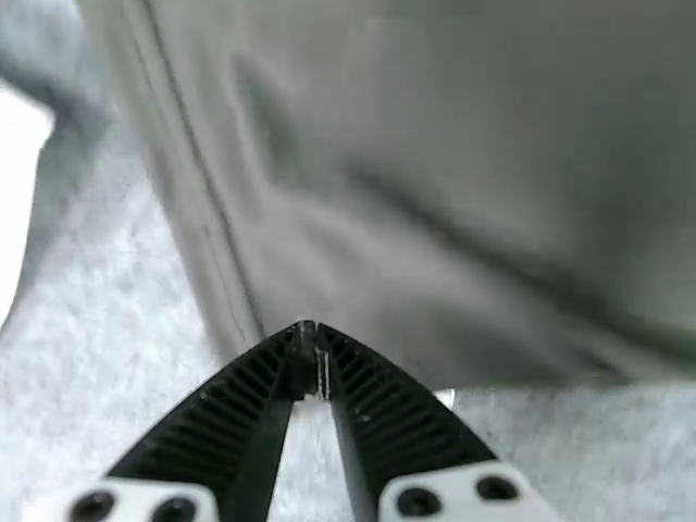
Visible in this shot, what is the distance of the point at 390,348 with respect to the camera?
0.625 feet

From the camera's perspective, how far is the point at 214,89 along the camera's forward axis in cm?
14.8

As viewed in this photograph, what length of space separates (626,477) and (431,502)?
204 mm

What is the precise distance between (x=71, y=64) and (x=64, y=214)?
0.162 feet

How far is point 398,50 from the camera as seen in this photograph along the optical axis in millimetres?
143

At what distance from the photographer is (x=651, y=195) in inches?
6.42

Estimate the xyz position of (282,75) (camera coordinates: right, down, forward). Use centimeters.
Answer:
(-1.6, -5.3, 14.6)

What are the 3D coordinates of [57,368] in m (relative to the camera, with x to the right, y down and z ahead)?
(-0.110, 0.045, 0.196)

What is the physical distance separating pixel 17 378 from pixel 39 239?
0.067 meters

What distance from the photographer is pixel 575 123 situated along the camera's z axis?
0.153m

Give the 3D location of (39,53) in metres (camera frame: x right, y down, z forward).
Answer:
(-0.085, -0.058, 0.143)

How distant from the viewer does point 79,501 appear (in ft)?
0.236

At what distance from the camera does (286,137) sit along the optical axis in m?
0.154

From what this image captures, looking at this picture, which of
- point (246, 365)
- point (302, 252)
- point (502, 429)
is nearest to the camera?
point (246, 365)

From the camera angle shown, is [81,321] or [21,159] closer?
[21,159]

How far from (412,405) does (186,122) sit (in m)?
0.108

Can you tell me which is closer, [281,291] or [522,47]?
[522,47]

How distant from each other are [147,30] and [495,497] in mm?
142

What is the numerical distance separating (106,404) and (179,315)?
0.186ft

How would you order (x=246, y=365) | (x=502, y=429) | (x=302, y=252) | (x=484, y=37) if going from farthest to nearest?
(x=502, y=429)
(x=302, y=252)
(x=484, y=37)
(x=246, y=365)

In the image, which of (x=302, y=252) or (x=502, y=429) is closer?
(x=302, y=252)

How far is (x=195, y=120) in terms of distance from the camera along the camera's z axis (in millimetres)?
152

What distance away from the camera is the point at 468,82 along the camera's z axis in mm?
147
